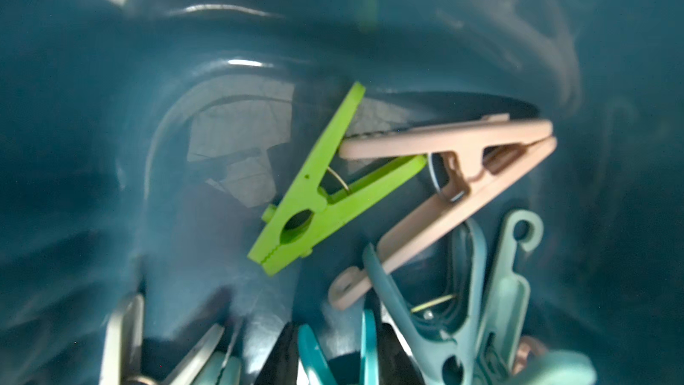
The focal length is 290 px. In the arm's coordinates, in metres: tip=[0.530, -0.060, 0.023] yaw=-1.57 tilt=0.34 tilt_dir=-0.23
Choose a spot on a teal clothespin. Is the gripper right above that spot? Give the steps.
Teal clothespin: pixel (370, 371)
Going straight down, the gripper lands at: (339, 335)
Offset right in the picture ≈ 0.008 m
Offset up in the picture ≈ -0.002 m
Picture right, in the arm's axes = (cos(yaw), sin(yaw)) = (cos(-1.57), sin(-1.57)) = (0.001, -1.000)
Picture up, in the arm's axes = (-sin(yaw), cos(yaw)) = (1.000, 0.001)
Move = offset right × picture right + offset up × picture up = 0.008 × (0.001, -1.000) + (-0.002) × (1.000, 0.001) = (-0.002, -0.008) m
New position = tip + move = (0.530, -0.060) + (-0.002, -0.008) = (0.528, -0.068) m
Distance to move = √((-0.002)² + (-0.008)²) = 0.008 m
Lined up (within 0.02 m)? 0.008 < 0.02, so yes
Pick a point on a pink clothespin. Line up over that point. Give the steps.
Pink clothespin: pixel (460, 173)
Going straight down, the gripper lands at: (339, 335)
Offset right in the picture ≈ 0.032 m
Offset up in the picture ≈ 0.053 m
Picture right, in the arm's axes = (cos(yaw), sin(yaw)) = (cos(-1.57), sin(-1.57)) = (0.001, -1.000)
Picture up, in the arm's axes = (-sin(yaw), cos(yaw)) = (1.000, 0.001)
Move = offset right × picture right + offset up × picture up = 0.032 × (0.001, -1.000) + 0.053 × (1.000, 0.001) = (0.053, -0.032) m
New position = tip + move = (0.530, -0.060) + (0.053, -0.032) = (0.583, -0.092) m
Distance to move = √(0.053² + (-0.032)²) = 0.062 m
Lined up before moving (within 0.02 m)? 0.062 ≥ 0.02, so no
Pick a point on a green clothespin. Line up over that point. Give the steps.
Green clothespin: pixel (319, 195)
Going straight down, the gripper lands at: (339, 335)
Offset right in the picture ≈ -0.007 m
Offset up in the picture ≈ 0.047 m
Picture right, in the arm's axes = (cos(yaw), sin(yaw)) = (cos(-1.57), sin(-1.57)) = (0.001, -1.000)
Picture up, in the arm's axes = (-sin(yaw), cos(yaw)) = (1.000, 0.001)
Move = offset right × picture right + offset up × picture up = -0.007 × (0.001, -1.000) + 0.047 × (1.000, 0.001) = (0.047, 0.007) m
New position = tip + move = (0.530, -0.060) + (0.047, 0.007) = (0.577, -0.053) m
Distance to move = √(0.047² + 0.007²) = 0.048 m
Lined up before moving (within 0.02 m)? 0.048 ≥ 0.02, so no
